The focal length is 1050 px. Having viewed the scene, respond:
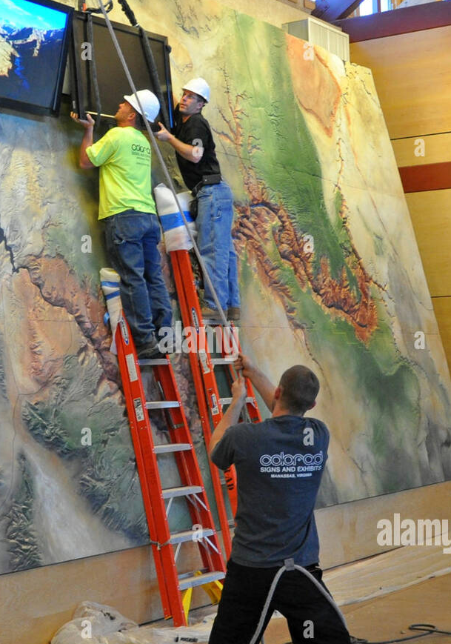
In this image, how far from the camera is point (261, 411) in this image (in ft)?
20.2

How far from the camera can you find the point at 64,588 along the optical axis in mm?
4658

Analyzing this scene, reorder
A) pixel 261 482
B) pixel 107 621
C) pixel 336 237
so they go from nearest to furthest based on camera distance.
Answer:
pixel 261 482
pixel 107 621
pixel 336 237

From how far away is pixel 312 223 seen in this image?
7269 millimetres

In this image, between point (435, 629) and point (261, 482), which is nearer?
point (261, 482)

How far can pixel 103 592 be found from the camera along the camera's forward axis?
485 cm

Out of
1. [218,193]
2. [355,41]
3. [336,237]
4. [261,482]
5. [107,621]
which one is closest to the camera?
[261,482]

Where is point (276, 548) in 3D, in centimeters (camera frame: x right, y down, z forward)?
(16, 70, 323)

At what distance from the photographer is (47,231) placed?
196 inches

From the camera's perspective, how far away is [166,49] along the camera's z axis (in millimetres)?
5800

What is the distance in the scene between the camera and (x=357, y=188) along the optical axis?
7921 millimetres

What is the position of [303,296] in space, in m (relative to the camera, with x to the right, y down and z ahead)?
(0.51, -0.16, 6.95)

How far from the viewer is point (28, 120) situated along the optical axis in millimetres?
4998

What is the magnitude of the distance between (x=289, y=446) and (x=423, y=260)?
5.75 m

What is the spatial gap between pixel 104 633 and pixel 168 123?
9.09 feet

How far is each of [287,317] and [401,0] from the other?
6.46m

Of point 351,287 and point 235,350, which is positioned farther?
point 351,287

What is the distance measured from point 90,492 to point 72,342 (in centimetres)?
72

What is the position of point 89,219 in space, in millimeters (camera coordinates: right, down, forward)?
(-680, -509, 5248)

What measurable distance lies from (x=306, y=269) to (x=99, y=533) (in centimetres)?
282

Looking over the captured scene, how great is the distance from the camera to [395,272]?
320 inches

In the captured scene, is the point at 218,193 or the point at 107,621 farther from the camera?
the point at 218,193

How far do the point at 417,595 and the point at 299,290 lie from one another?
216 cm
